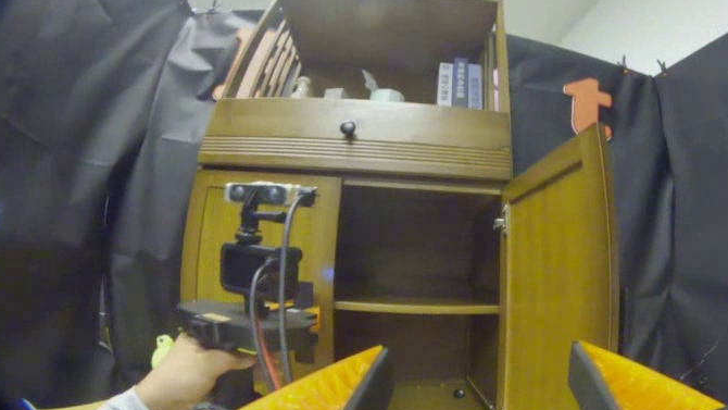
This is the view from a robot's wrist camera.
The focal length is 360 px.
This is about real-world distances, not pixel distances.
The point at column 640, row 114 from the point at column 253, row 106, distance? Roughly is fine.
About 1303 millimeters, straight-line.
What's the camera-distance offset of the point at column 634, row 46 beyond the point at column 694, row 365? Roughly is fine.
Around 805 millimeters deeper.
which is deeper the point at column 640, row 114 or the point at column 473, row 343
It's the point at column 640, row 114.
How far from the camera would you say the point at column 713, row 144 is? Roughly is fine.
About 713 millimeters.
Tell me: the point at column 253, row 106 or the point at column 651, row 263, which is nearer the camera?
The point at column 253, row 106, it seems.
